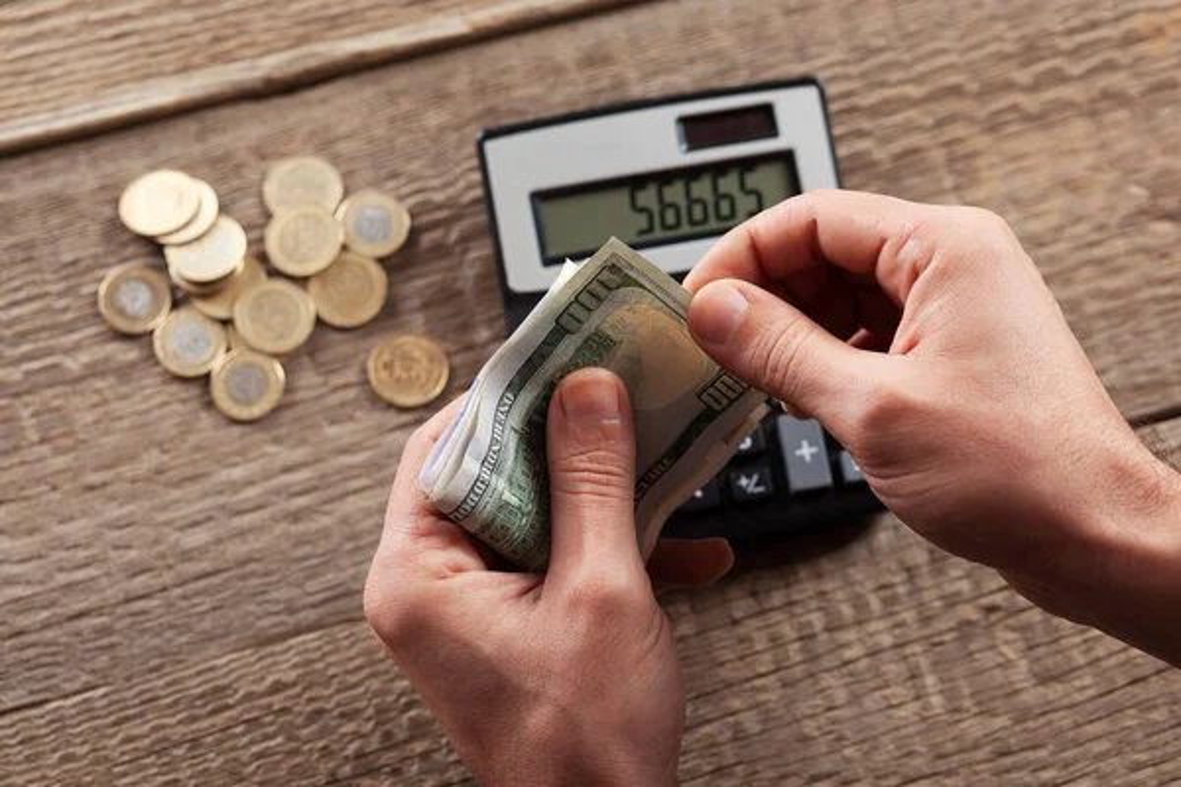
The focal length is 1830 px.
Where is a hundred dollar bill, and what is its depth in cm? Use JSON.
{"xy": [561, 345], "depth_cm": 47.1}
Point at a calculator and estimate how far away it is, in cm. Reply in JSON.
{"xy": [676, 227], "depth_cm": 55.4}
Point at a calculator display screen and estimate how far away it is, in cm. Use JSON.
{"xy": [660, 205], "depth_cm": 55.5}
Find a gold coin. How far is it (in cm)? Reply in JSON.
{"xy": [408, 370], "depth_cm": 54.9}
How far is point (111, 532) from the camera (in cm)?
54.0
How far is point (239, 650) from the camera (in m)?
0.533
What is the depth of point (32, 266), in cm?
56.0
